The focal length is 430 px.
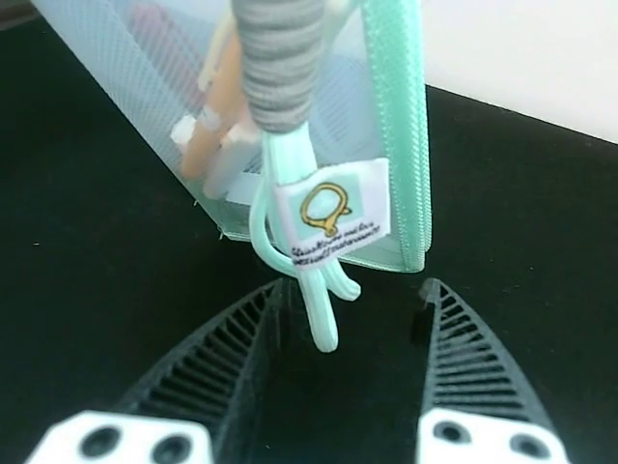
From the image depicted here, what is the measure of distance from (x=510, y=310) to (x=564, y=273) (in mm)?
49

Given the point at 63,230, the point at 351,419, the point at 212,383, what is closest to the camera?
the point at 212,383

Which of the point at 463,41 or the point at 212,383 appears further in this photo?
the point at 463,41

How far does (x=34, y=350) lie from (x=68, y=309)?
2.6 cm

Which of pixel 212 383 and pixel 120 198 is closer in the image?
pixel 212 383

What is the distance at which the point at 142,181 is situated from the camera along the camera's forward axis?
31.6cm

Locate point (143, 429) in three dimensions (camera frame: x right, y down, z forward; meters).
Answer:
(-0.030, 0.033, 0.074)

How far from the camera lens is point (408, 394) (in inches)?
8.18

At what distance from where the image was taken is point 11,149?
0.337 meters

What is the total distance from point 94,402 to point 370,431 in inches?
5.05

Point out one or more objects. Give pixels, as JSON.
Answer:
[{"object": "pull cord", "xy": [323, 309]}]

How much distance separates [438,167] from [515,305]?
0.124 metres

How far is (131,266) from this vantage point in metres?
0.261

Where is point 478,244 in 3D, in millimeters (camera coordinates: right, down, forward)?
(100, 7, 277)

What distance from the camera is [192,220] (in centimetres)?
28.9

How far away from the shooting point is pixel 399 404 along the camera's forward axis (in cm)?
20.5

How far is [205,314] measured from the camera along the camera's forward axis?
0.773 feet

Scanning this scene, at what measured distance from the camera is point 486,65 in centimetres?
34.7
